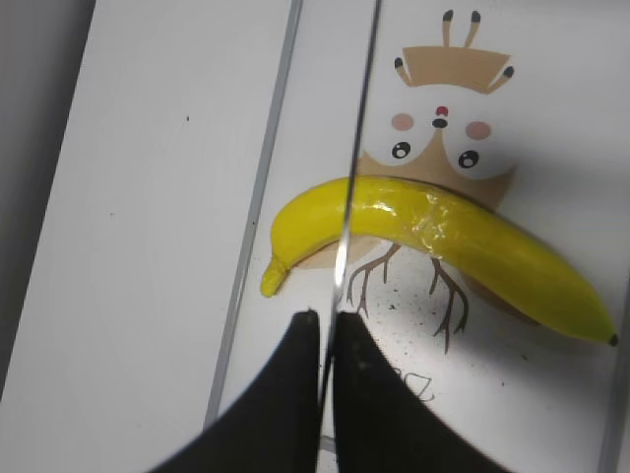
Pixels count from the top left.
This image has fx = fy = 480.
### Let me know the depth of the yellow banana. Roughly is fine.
About 23 cm from the camera.

